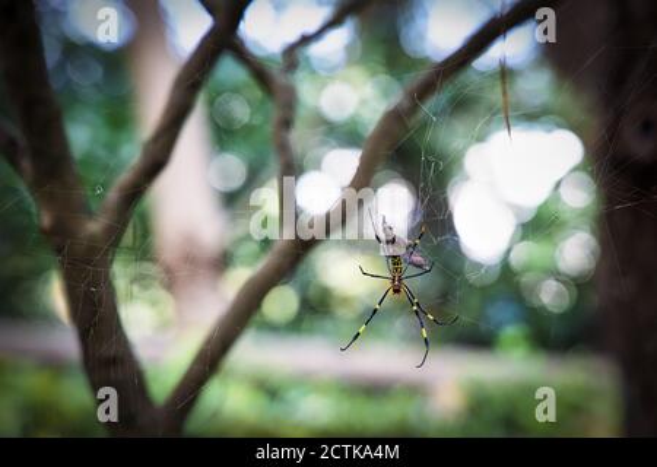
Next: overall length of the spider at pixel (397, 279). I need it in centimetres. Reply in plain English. Measured along its longest side, the spider at pixel (397, 279) is about 8.5 centimetres.
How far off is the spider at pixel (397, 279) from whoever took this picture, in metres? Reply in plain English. The distance between the lens and the spider at pixel (397, 279) is 0.514 metres.
